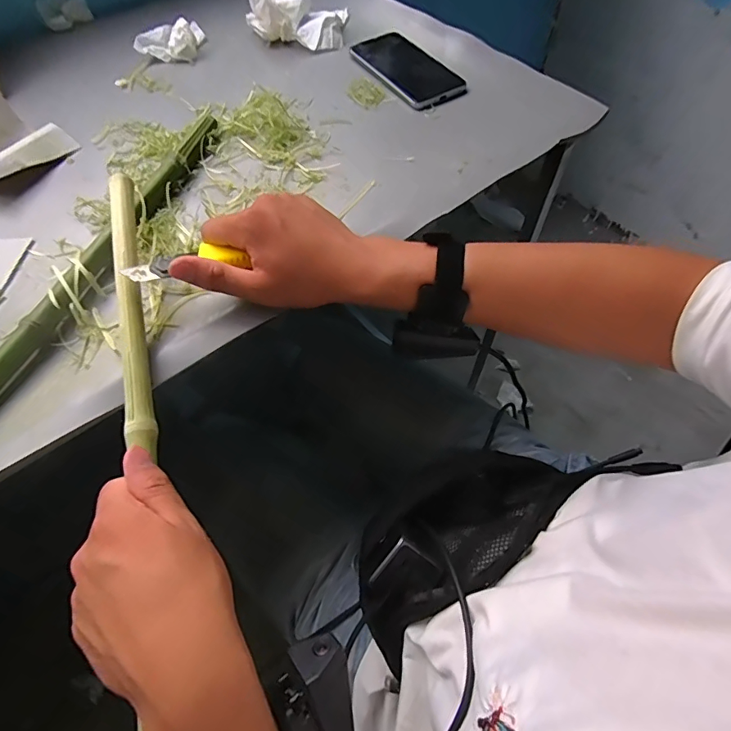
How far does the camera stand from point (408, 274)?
0.331 m

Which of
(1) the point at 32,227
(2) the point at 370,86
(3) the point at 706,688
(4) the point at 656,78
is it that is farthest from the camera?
(4) the point at 656,78

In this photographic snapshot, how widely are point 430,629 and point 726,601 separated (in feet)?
0.701

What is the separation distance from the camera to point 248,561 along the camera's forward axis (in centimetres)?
57.4

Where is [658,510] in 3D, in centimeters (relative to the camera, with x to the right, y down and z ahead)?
(17.2, 8.5, 26.7)

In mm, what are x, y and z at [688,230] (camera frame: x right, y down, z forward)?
(1017, -423, 1446)

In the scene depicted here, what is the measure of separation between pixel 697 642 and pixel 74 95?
89.5 centimetres

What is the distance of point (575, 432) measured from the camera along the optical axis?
47.58 inches

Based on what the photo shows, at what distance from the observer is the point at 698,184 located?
1.327 metres

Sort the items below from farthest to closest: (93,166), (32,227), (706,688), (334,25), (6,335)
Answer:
(334,25) > (93,166) > (32,227) > (6,335) > (706,688)

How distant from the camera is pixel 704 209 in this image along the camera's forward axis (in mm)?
1375

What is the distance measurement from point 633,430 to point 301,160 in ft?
3.552

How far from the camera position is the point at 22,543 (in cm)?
110.9

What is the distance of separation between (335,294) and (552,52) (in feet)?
4.828

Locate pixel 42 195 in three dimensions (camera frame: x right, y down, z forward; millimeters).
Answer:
(-330, -174, 468)

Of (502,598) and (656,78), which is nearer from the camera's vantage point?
(502,598)

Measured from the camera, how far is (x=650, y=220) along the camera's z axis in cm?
148.8

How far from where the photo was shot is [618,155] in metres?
1.401

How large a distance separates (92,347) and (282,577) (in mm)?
364

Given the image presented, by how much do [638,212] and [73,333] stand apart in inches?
65.24

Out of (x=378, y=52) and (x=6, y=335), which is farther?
(x=378, y=52)

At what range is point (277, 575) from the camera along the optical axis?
1.860 feet

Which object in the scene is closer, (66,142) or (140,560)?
(140,560)
